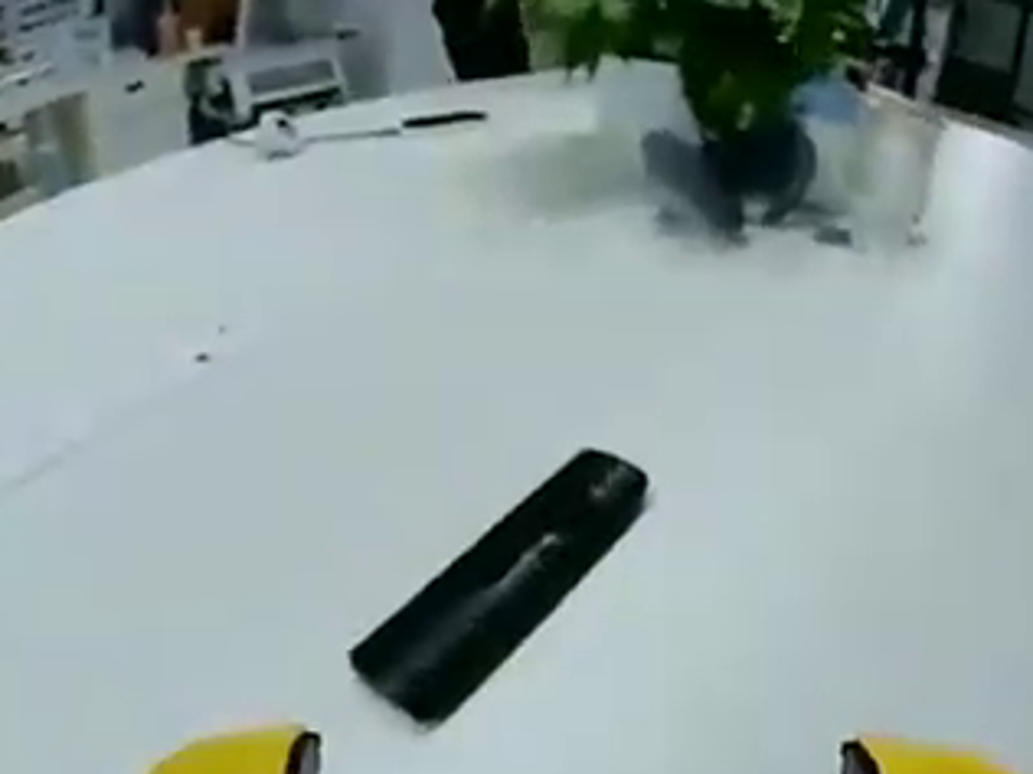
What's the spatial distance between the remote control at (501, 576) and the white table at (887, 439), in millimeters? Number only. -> 230
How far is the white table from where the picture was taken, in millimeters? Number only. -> 362
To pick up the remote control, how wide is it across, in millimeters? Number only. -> 41
